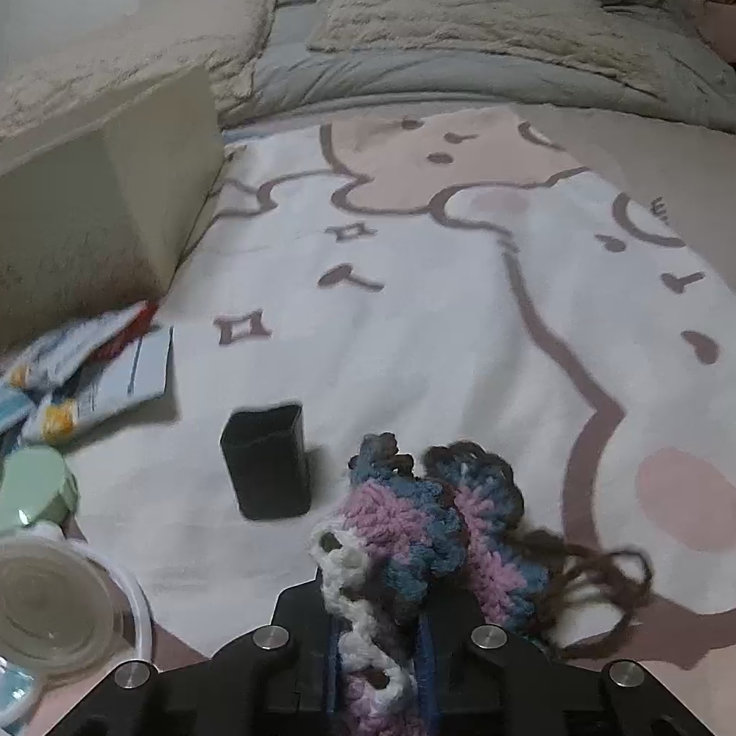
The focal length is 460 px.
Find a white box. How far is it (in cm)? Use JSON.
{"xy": [73, 218], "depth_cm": 18.6}
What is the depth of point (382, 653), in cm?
8.1
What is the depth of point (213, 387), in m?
0.184
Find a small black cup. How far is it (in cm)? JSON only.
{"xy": [261, 444], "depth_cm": 13.1}
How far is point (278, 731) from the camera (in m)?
0.065
